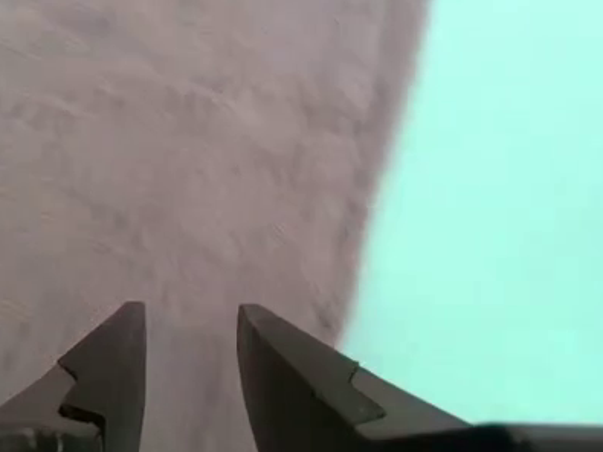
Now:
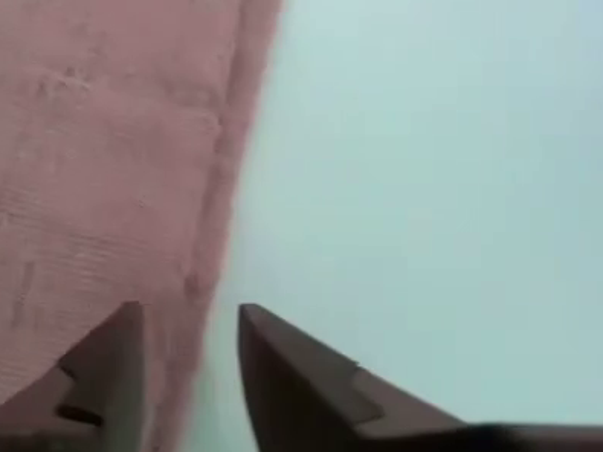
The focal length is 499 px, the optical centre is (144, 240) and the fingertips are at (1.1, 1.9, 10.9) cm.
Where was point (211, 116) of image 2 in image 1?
[351, 145]
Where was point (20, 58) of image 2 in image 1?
[168, 71]
